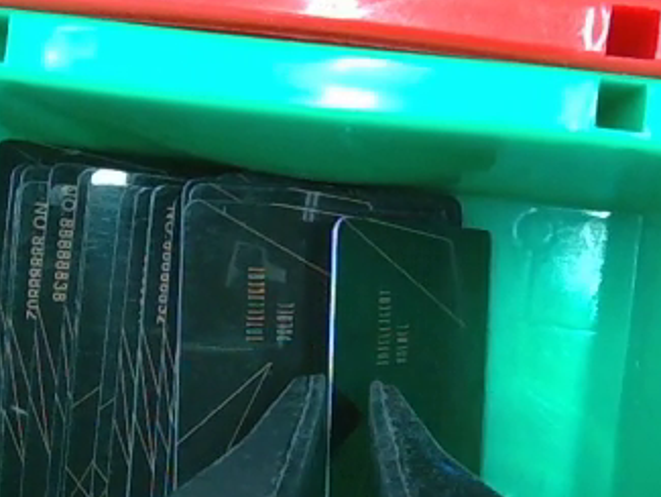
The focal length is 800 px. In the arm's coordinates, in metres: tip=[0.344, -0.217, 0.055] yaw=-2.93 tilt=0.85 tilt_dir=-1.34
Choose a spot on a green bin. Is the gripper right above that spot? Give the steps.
Green bin: at (635, 337)
Where the gripper would land: (345, 399)
Gap right in the image ≈ 0.064 m
Gap up in the image ≈ 0.010 m
Image right, in the arm's axes = (cos(yaw), sin(yaw)) = (cos(-2.93), sin(-2.93)) = (-0.978, -0.210)
Image up, in the arm's axes = (-sin(yaw), cos(yaw)) = (0.210, -0.978)
Move = gap right × image right + gap up × image up = 0.064 × (-0.978, -0.210) + 0.010 × (0.210, -0.978) = (-0.060, -0.023) m
Target = tip + move = (0.344, -0.217) + (-0.060, -0.023) = (0.284, -0.240) m
Length of the move = √((-0.060)² + (-0.023)²) = 0.064 m
Lined up (within 0.02 m)? 0.064 ≥ 0.02, so no
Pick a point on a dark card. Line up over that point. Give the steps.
Dark card: at (422, 316)
Where the gripper would land: (345, 399)
Gap right in the image ≈ 0.016 m
Gap up in the image ≈ 0.015 m
Image right, in the arm's axes = (cos(yaw), sin(yaw)) = (cos(-2.93), sin(-2.93)) = (-0.978, -0.210)
Image up, in the arm's axes = (-sin(yaw), cos(yaw)) = (0.210, -0.978)
Move = gap right × image right + gap up × image up = 0.016 × (-0.978, -0.210) + 0.015 × (0.210, -0.978) = (-0.012, -0.018) m
Target = tip + move = (0.344, -0.217) + (-0.012, -0.018) = (0.332, -0.235) m
Length of the move = √((-0.012)² + (-0.018)²) = 0.022 m
Already lined up (within 0.02 m)? 0.022 ≥ 0.02, so no
